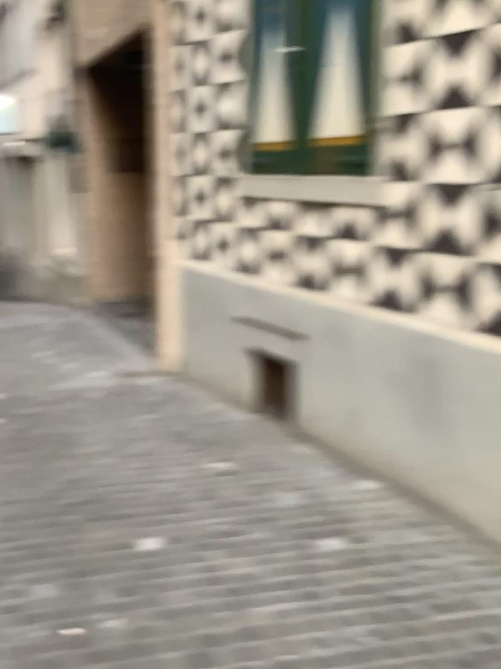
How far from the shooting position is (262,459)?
16.0ft

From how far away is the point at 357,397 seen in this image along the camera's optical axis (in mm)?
4780

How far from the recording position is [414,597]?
10.7ft

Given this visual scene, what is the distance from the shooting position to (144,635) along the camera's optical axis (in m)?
3.01

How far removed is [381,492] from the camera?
14.4ft

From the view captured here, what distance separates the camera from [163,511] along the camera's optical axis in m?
4.13

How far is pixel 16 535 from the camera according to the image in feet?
12.6

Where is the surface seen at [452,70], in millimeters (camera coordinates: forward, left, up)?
(3884, -741, 966)

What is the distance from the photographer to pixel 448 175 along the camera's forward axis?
3945 millimetres

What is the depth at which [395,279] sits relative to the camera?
172 inches
